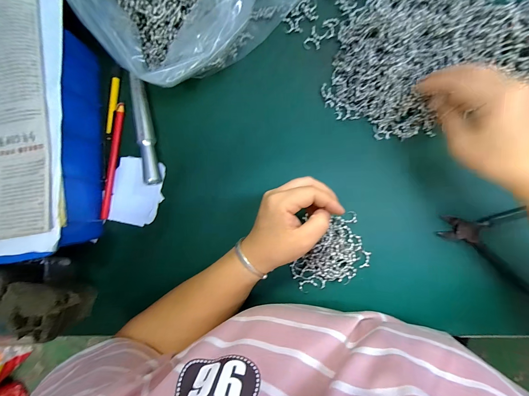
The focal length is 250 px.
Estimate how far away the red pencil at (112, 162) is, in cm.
35.3
